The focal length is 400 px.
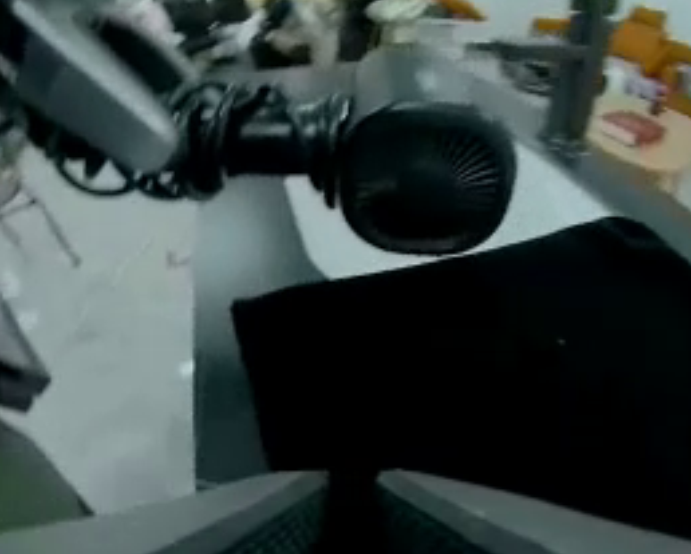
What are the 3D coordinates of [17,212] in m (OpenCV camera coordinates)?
(-1.777, -0.347, 1.819)

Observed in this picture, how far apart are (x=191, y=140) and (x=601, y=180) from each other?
0.422 metres

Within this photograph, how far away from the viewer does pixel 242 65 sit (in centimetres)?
334.2

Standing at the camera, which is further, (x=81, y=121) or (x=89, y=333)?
(x=89, y=333)

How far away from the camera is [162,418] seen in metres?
1.054

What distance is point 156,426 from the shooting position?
1039 millimetres

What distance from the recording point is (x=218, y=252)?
29.8cm

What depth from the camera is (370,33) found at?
3.574 metres

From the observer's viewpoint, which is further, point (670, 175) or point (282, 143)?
point (670, 175)

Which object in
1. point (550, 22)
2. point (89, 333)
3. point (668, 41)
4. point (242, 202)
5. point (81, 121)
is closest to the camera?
point (81, 121)

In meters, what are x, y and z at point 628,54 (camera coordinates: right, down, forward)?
(2.407, -1.892, 2.765)

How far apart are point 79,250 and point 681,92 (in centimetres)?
382.6

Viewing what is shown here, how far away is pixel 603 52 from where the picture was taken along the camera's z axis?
14.62 inches

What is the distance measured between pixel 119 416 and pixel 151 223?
37.15 inches

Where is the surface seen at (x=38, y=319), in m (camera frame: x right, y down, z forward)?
(-1.145, 0.162, 1.293)

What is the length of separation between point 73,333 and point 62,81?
1430 mm

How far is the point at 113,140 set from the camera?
145 millimetres

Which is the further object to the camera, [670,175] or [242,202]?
[670,175]

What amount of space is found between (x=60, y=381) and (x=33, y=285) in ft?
1.860

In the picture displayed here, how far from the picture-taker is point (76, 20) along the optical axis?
0.464 feet

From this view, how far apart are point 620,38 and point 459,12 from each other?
149.8cm

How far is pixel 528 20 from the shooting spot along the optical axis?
12.822 ft

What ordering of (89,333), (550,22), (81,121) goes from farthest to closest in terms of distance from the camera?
(550,22) > (89,333) > (81,121)
